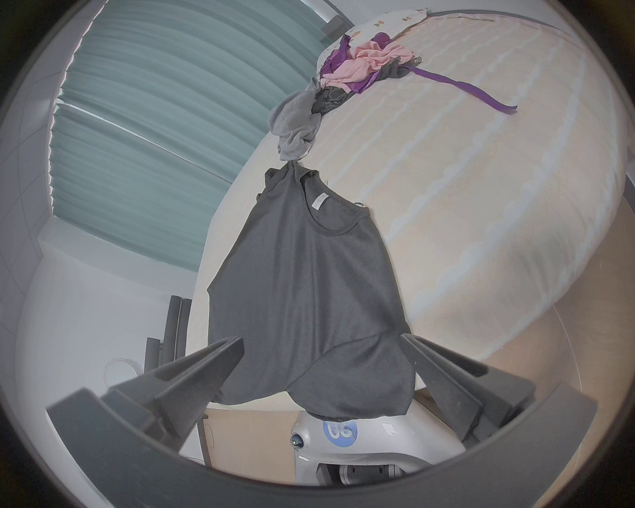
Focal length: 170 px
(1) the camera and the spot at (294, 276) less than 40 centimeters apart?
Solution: Yes
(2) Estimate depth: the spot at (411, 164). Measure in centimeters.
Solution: 18.2
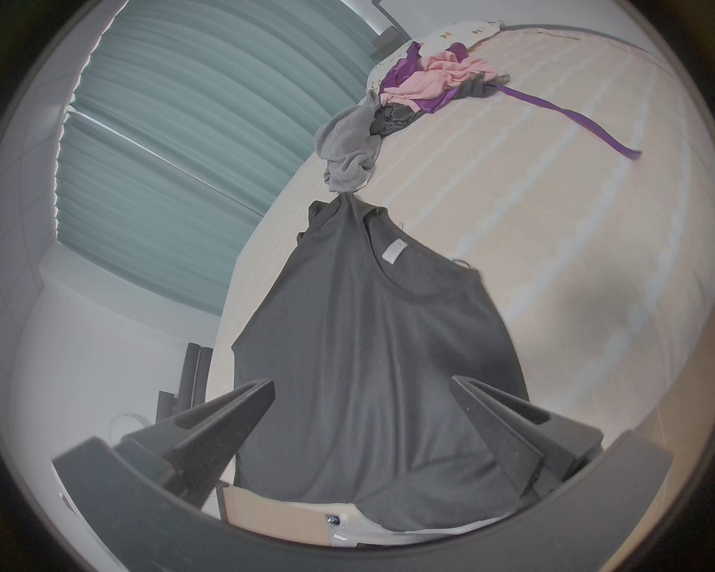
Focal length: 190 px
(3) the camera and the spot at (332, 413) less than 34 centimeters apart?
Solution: Yes
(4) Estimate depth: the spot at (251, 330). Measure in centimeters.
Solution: 48.9
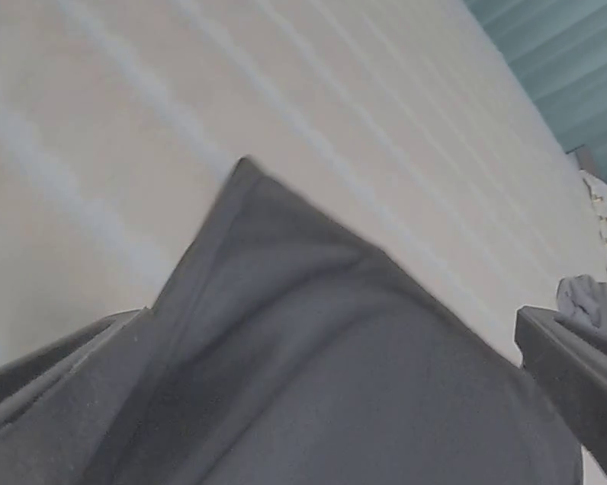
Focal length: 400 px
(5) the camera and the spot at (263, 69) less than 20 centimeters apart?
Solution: No
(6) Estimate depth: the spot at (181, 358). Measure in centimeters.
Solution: 19.0
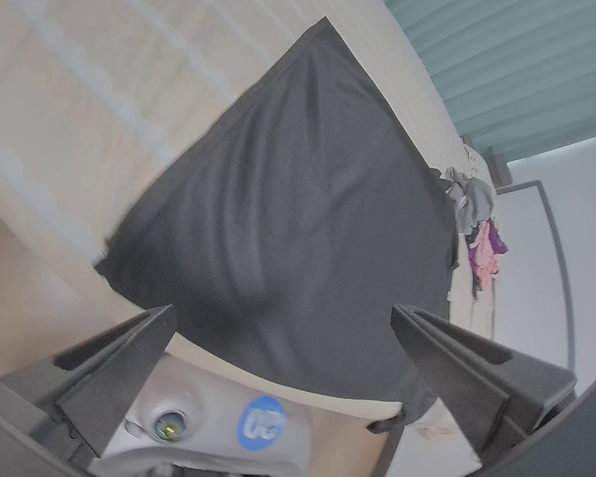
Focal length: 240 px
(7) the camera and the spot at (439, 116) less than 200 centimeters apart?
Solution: Yes
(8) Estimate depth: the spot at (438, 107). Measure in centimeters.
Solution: 89.2
